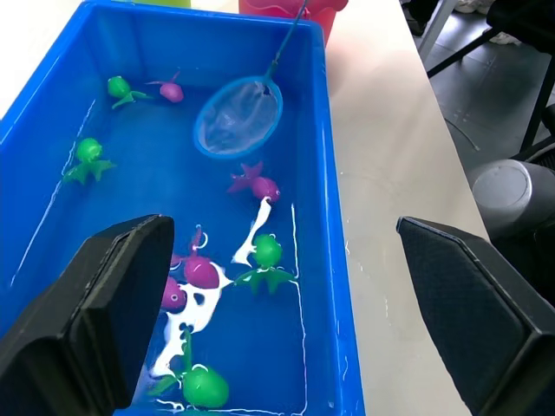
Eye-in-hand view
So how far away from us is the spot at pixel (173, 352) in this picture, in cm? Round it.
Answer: About 18 centimeters.
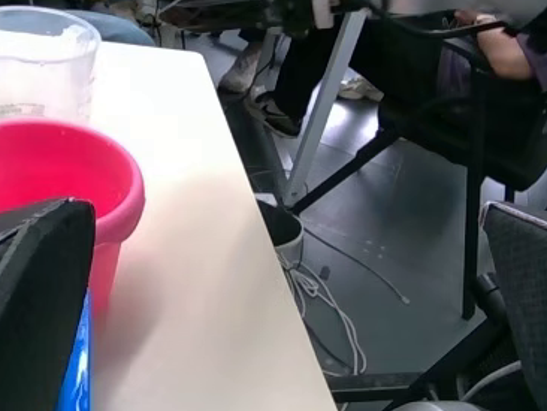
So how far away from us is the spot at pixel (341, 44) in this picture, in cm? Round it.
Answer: About 126 centimeters.
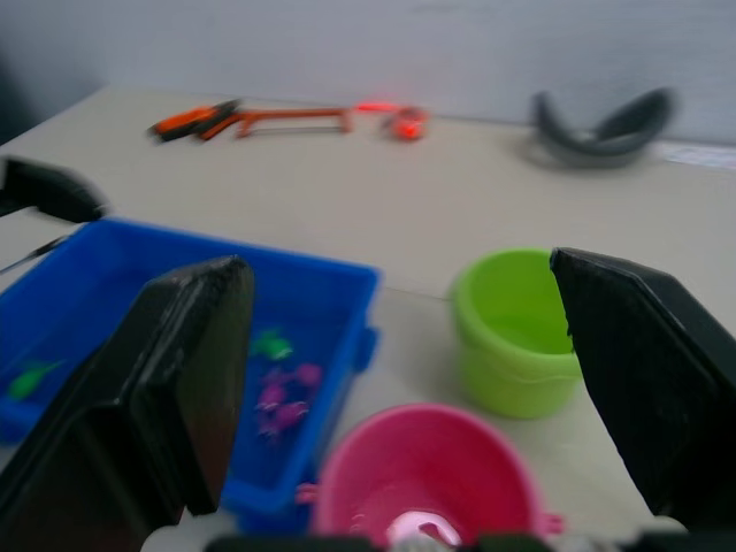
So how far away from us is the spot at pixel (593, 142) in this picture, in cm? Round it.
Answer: About 57 centimeters.
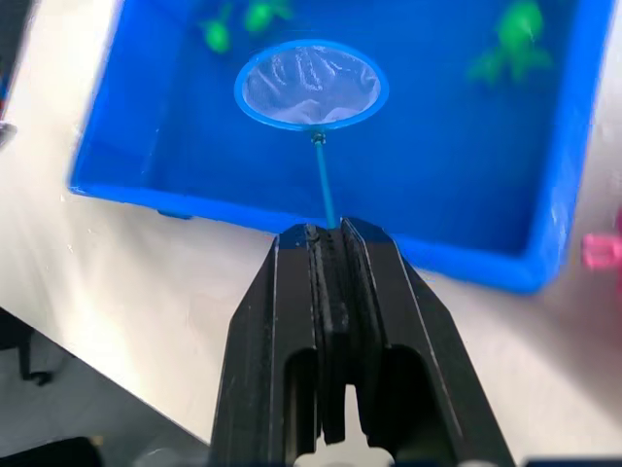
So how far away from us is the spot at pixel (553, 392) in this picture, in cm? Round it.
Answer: About 17 centimeters.
